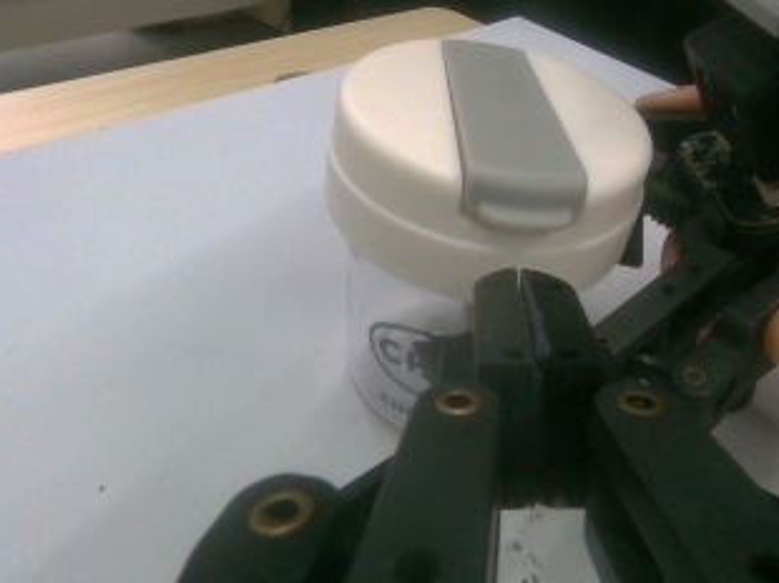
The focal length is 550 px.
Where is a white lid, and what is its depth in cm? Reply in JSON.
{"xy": [493, 157], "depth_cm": 12.0}
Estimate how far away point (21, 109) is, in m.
0.35
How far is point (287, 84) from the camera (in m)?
0.37
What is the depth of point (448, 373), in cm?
8.6
